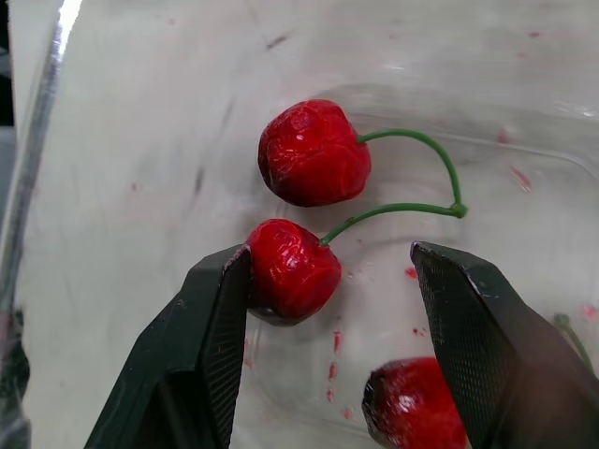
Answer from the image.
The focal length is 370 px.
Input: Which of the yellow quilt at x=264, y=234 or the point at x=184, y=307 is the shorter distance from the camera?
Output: not in view
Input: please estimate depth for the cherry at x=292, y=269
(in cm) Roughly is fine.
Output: 10
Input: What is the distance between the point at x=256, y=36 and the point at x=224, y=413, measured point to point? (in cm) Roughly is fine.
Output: 12
